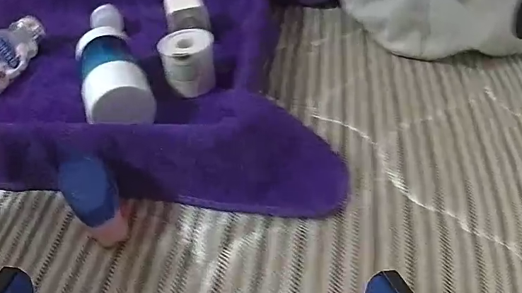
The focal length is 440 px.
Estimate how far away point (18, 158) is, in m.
0.210
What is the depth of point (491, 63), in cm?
25.0
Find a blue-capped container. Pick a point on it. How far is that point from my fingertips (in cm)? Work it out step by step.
Where the fingertips would meet: pixel (203, 271), depth ≈ 12.9 cm
Blue-capped container: pixel (86, 183), depth ≈ 17.6 cm
Forward = object depth - fingertip depth = 17.6 - 12.9 = 4.7 cm
Right of the fingertips ≈ -4.8 cm
Down from the fingertips ≈ -2.3 cm
Distance = √(forward² + right² + down²) = √(4.7² + (-4.8)² + (-2.3)²) = 7.1 cm
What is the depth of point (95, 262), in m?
0.186
